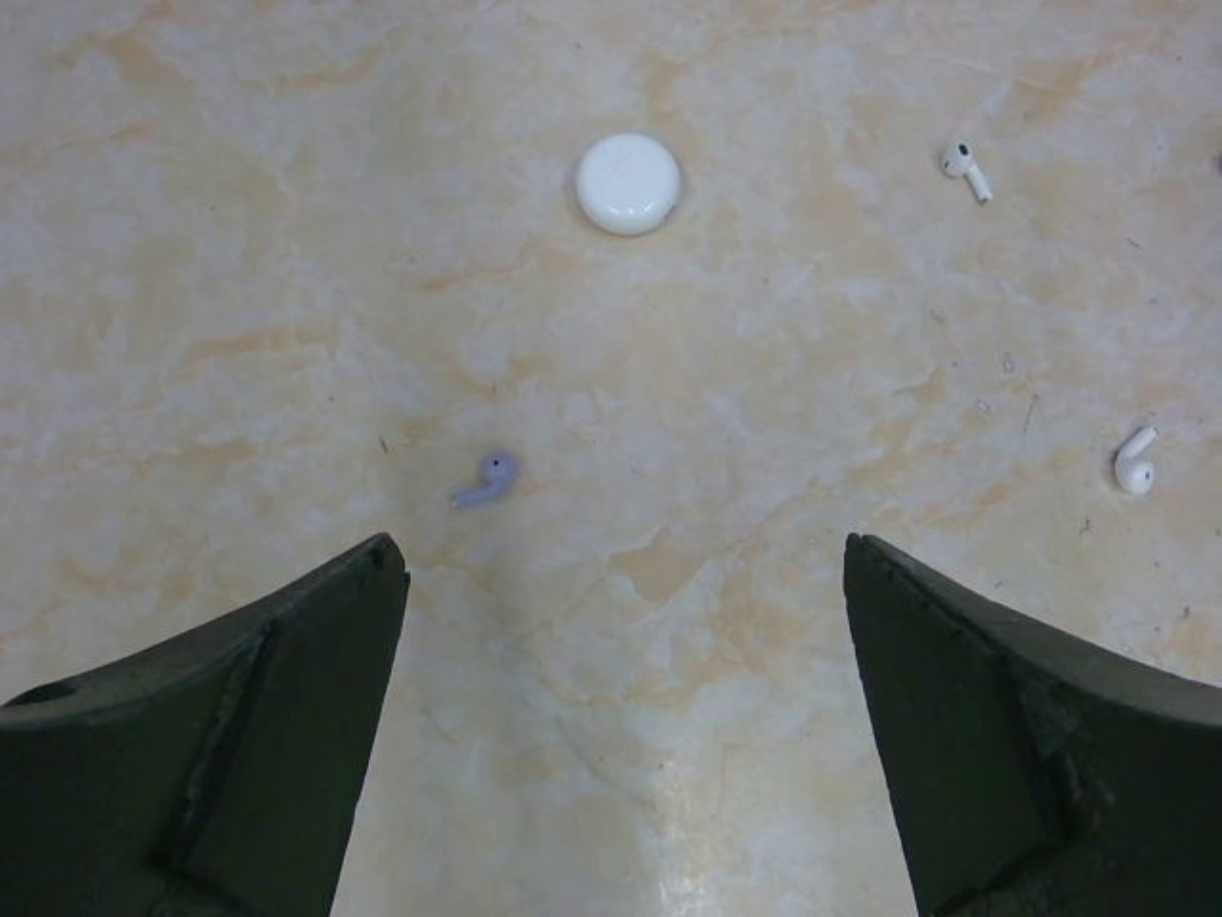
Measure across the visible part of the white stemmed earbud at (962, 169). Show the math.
Physical span: about 3.1 cm
Edges: (949, 146), (980, 201)
Span in pixels = sqrt((980 - 949)^2 + (201 - 146)^2) = 63 px
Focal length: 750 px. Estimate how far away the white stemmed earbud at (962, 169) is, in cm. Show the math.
Distance = focal length * physical span / span in pixels = 750 * 3.1 / 63 = 36.9 cm
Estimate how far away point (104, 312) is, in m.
0.355
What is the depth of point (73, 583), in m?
0.327
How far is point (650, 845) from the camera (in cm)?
30.2
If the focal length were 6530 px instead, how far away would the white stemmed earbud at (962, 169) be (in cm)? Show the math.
Distance = focal length * physical span / span in pixels = 6530 * 3.1 / 63 = 321.3 cm
